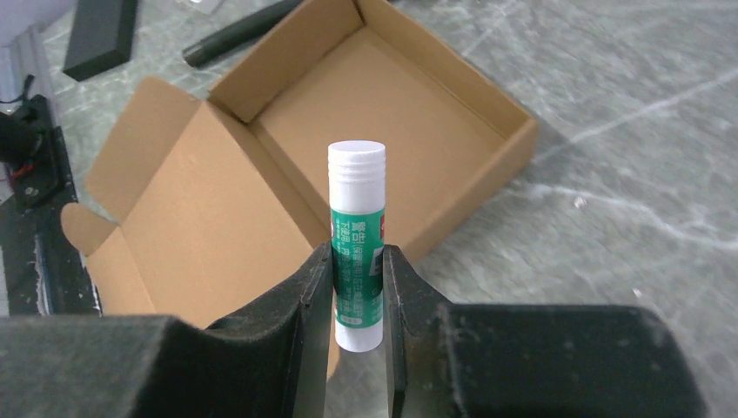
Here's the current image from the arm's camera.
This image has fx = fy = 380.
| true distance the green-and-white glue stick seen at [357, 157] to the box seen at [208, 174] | 0.286 m |
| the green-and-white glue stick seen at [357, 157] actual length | 0.081 m |
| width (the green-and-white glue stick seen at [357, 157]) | 0.018 m |
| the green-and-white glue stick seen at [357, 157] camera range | 0.121 m |
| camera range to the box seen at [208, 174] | 0.362 m |
